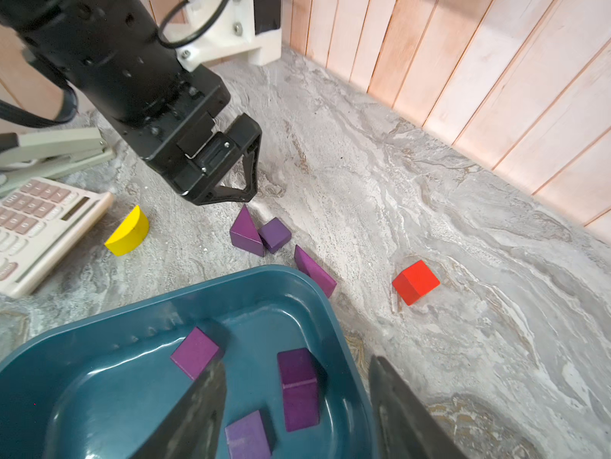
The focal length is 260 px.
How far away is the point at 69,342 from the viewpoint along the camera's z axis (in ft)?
0.645

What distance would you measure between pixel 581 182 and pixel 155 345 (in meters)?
0.587

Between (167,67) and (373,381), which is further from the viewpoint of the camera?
(167,67)

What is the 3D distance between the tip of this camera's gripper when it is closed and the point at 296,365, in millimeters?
150

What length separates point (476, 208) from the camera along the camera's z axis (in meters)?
0.378

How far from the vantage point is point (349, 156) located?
1.360ft

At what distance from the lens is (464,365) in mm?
264

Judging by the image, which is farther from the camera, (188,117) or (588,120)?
(588,120)

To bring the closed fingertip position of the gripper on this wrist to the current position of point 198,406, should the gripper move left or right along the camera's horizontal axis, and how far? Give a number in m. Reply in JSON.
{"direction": "left", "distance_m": 0.028}

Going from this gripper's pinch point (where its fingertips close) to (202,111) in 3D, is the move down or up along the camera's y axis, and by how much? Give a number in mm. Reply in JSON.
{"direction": "up", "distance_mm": 118}

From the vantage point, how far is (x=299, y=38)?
635mm

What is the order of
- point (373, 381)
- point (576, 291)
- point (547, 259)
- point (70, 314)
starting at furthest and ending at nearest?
point (547, 259), point (576, 291), point (70, 314), point (373, 381)

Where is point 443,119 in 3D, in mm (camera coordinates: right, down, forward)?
(257, -190, 479)

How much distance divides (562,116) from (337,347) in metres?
0.439

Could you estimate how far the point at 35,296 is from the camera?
10.09 inches

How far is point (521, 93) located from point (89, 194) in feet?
1.974

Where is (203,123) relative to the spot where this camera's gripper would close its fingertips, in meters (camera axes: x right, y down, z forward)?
(-0.064, -0.113, 0.067)

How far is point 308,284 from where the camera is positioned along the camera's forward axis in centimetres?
22.7

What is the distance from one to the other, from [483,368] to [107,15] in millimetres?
379

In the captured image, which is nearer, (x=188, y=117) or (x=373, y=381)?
(x=373, y=381)

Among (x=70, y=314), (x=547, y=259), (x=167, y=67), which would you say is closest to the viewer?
(x=167, y=67)

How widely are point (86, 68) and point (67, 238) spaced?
212mm

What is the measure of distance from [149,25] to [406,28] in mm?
480

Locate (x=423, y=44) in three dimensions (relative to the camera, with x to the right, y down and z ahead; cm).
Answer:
(20.6, -30.1, 44.6)

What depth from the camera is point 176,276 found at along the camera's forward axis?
0.924 ft

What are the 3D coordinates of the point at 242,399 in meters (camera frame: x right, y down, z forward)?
(-0.056, 0.140, 0.228)

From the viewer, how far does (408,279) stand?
0.905ft
